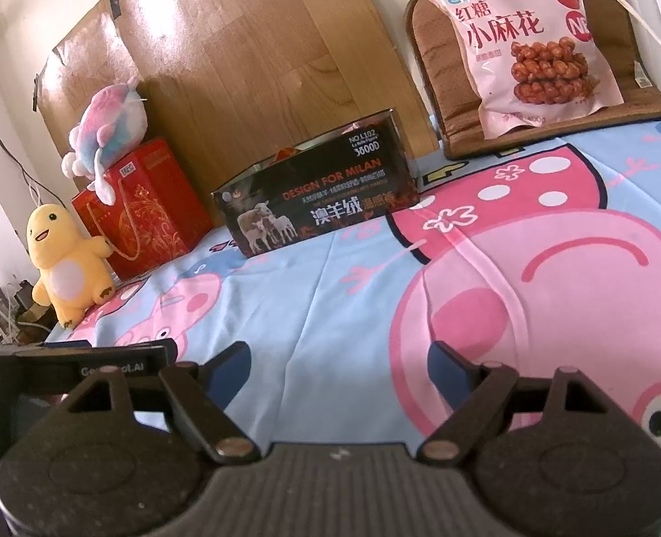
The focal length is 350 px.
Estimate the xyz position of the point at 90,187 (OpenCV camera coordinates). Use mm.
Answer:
(-418, -139, 490)

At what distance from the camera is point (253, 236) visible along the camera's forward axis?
0.36 meters

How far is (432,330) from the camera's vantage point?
0.576ft

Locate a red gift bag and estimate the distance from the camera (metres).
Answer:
[145, 202], 0.500 metres

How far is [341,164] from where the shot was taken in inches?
11.86

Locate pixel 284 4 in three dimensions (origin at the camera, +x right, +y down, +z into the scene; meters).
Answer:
(-0.069, -0.376, 0.390)

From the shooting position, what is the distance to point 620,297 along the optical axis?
126 mm

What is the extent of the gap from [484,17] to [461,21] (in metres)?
0.03

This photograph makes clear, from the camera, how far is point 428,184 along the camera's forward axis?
34.4cm

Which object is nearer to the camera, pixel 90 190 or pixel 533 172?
pixel 533 172

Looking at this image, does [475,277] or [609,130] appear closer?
[475,277]

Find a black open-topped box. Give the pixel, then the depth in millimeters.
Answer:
[318,197], 323 millimeters

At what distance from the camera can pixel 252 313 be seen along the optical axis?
0.28 m

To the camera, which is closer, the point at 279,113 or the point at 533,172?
the point at 533,172

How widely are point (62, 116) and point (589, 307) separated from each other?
35.78 inches

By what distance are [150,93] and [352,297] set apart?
0.55 metres

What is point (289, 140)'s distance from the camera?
0.52 meters

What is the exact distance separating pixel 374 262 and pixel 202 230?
0.43m

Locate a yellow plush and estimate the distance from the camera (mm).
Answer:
(66, 263), 473 mm

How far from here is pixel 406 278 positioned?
222mm
